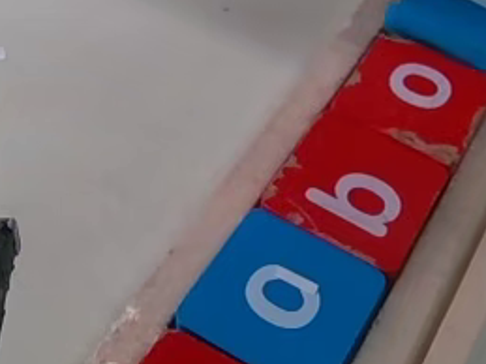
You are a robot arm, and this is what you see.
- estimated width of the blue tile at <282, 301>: 3.2 cm
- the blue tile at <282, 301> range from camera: 14.4 cm
